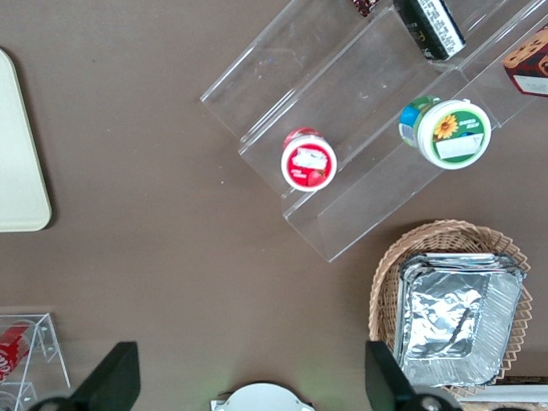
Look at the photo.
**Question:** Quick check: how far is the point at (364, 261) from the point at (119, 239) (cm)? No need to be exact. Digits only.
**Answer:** 38

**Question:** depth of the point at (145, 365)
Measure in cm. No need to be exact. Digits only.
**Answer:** 68

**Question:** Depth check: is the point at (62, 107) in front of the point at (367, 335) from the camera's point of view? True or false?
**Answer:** true

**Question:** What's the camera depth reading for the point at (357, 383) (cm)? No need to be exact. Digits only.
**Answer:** 69

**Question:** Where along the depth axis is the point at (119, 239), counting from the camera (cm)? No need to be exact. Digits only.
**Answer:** 60

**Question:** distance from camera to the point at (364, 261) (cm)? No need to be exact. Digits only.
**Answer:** 61

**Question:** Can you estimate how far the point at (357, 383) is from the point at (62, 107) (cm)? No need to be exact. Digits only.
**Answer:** 65

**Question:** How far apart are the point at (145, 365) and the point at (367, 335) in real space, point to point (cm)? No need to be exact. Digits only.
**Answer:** 39

